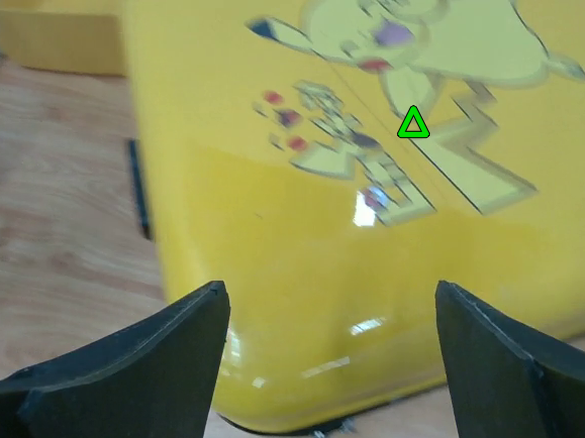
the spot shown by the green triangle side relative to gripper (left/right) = Right
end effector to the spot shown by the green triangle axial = 148 mm
